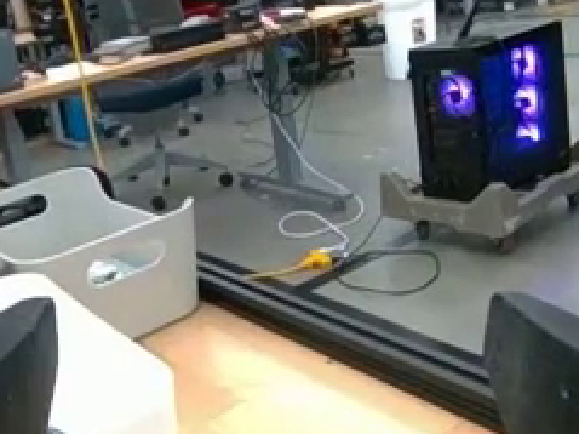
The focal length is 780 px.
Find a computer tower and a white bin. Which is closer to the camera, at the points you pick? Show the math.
Computer tower: at (492, 127), depth ≈ 249.6 cm
White bin: at (47, 226), depth ≈ 69.1 cm
Depths: 69.1 < 249.6
Closer: white bin
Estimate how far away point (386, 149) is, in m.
3.465
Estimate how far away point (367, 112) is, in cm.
398.8
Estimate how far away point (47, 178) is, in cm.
68.6
